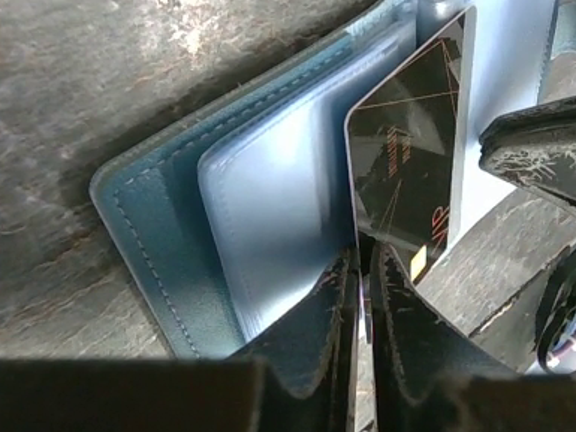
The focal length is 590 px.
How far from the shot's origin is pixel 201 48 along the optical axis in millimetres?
103

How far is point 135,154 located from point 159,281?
0.093 feet

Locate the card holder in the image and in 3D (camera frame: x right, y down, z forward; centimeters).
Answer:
(271, 183), at (-0.3, -0.7, 11.9)

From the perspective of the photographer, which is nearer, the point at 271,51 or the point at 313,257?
the point at 271,51

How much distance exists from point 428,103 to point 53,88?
86mm

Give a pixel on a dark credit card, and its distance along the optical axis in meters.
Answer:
(406, 168), 0.146 meters

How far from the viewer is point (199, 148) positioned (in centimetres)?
10.9

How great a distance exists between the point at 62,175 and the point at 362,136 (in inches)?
2.40

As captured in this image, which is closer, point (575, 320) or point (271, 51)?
point (271, 51)

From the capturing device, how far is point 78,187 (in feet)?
0.327

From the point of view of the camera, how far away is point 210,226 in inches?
4.67

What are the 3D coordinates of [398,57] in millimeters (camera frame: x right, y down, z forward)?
(25, -37, 132)

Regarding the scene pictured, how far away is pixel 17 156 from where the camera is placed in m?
0.090

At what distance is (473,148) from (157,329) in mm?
105

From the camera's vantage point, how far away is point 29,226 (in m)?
0.097

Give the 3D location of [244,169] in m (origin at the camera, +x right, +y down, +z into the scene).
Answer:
(-0.008, -0.009, 0.112)

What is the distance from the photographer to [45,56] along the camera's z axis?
0.086 meters

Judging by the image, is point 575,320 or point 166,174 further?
point 575,320

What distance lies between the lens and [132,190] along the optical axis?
103 millimetres
